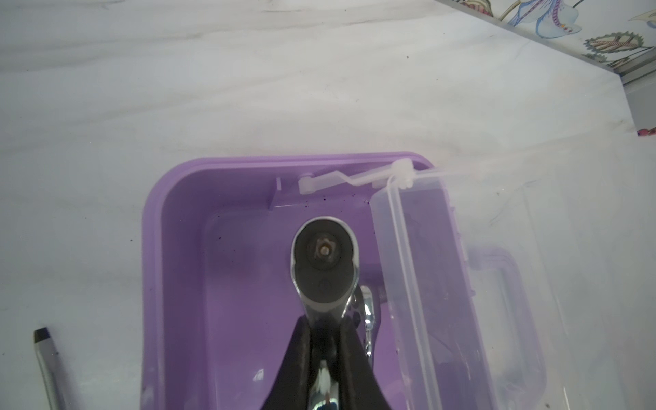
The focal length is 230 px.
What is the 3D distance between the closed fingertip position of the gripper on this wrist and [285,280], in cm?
8.0

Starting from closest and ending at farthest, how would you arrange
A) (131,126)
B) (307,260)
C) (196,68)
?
(307,260) → (131,126) → (196,68)

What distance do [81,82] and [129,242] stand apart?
11.0cm

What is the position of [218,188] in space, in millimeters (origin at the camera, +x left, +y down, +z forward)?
(56, -5, 121)

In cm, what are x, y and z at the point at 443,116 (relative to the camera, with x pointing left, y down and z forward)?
(-13.2, -8.6, 25.4)

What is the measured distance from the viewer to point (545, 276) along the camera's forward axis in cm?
24.9

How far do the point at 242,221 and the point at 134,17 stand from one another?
0.171 metres

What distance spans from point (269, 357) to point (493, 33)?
1.460 feet

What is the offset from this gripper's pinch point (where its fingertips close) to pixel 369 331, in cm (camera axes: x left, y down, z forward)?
(-3.2, 3.4, 6.4)

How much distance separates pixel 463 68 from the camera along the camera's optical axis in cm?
28.2

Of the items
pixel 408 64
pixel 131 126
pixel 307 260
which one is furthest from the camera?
pixel 408 64

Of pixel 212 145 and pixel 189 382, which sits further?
pixel 212 145

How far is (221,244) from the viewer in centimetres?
16.1

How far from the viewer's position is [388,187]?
98mm

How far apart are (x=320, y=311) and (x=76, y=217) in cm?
16.5

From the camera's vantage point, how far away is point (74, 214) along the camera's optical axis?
0.465ft

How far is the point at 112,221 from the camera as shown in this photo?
14.7 cm

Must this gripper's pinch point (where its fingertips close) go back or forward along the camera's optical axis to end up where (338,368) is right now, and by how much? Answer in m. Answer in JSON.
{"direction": "back", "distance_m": 0.018}

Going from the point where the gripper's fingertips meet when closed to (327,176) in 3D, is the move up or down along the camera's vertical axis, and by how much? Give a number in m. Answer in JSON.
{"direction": "up", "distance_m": 0.062}

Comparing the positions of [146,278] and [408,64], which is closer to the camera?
[146,278]

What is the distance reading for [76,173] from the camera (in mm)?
146

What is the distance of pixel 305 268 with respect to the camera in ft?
0.283

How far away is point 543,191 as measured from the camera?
0.912 feet

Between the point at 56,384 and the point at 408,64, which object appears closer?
the point at 56,384

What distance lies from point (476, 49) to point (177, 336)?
404mm

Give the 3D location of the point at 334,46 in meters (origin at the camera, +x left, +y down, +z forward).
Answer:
(-0.010, -0.142, 0.229)

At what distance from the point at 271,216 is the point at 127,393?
126mm
